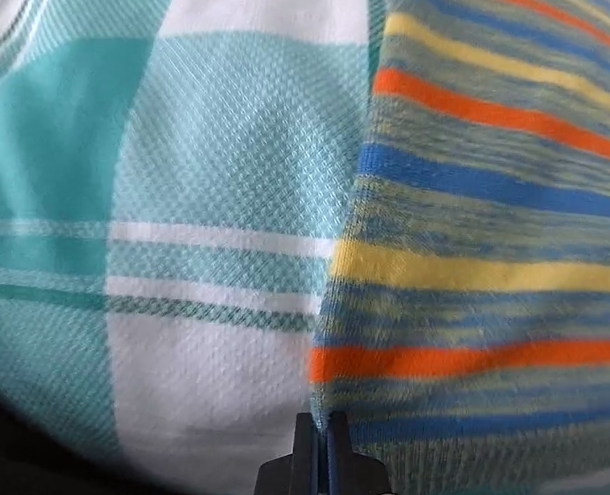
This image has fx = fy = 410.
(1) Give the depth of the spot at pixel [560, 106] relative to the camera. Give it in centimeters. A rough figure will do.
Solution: Around 12 centimeters.
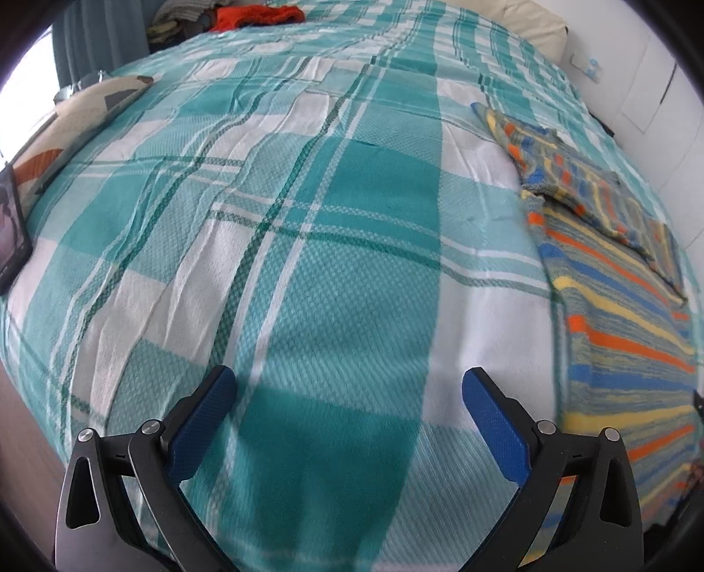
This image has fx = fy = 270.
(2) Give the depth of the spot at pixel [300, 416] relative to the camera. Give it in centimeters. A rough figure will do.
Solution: Around 9 centimeters.
